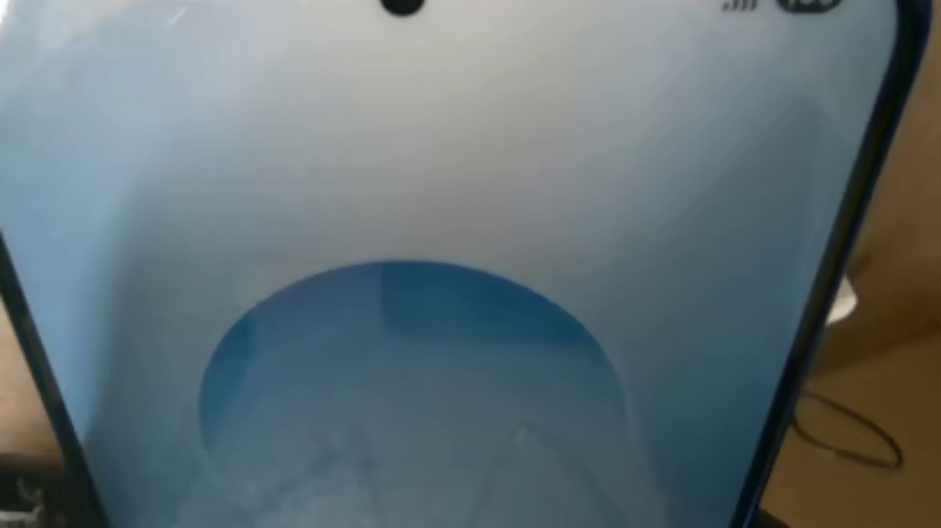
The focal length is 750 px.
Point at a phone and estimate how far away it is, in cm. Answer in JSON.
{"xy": [416, 171], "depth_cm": 6.2}
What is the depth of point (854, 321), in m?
0.70
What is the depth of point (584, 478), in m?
0.08
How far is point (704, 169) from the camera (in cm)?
6.2
